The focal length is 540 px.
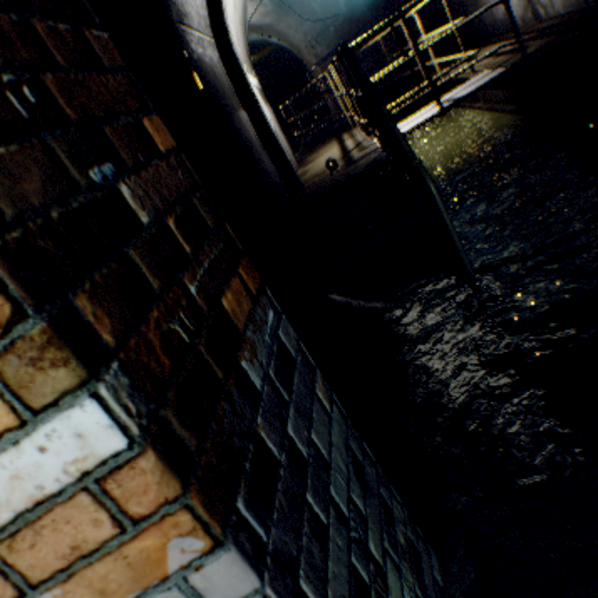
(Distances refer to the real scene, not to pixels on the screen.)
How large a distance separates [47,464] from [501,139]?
9063 mm

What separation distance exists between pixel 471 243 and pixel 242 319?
4910 millimetres

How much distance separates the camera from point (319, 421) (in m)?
1.29

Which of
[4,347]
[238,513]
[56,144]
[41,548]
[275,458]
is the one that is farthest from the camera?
[275,458]

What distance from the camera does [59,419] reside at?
596mm

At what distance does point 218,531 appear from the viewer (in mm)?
672

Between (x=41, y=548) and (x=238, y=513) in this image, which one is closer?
(x=41, y=548)

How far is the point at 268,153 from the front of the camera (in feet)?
26.5

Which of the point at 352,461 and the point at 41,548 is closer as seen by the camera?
the point at 41,548

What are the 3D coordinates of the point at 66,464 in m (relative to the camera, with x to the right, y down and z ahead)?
(-0.28, 0.20, 0.61)

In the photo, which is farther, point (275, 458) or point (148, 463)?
point (275, 458)

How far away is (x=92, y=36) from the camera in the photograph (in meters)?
1.16

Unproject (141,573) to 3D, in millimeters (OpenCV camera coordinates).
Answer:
(-210, 366, 656)

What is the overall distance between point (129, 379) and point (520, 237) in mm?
5059

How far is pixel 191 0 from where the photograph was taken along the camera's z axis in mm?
6633

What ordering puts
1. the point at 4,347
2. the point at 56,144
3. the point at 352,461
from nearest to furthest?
1. the point at 4,347
2. the point at 56,144
3. the point at 352,461

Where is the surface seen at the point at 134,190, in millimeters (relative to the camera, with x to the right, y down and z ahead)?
(-294, -185, 977)

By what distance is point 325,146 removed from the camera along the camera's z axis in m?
12.2

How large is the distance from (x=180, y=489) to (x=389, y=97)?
1503 cm

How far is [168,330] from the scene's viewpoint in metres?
0.83

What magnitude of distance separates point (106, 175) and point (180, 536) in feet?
1.94

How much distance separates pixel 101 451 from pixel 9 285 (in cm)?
21

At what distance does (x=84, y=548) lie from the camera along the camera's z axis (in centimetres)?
63
